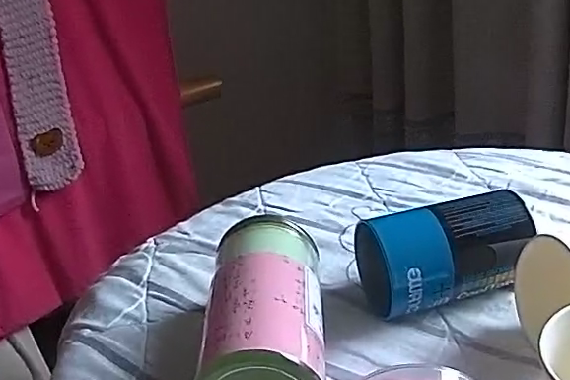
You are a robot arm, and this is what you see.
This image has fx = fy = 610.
Based on the photo, is the blue can located at [439, 252] too wide to grip with fingers that open to 10 cm? Answer: no
Right or left? Which way must the blue can located at [439, 252] be moved for it to appear horizontally centred in the photo? Answer: left
